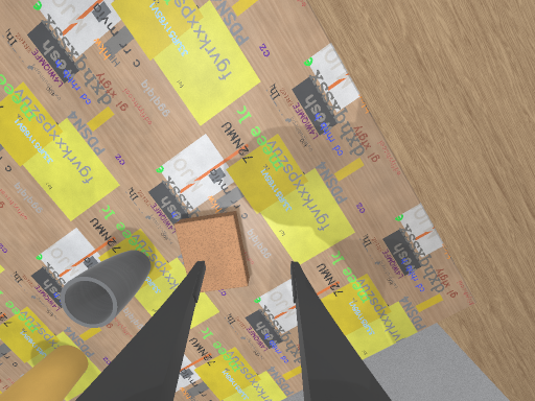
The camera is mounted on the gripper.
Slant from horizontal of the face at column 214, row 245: 0 deg
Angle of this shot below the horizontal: 78 deg
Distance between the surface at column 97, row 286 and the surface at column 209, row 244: 5 inches
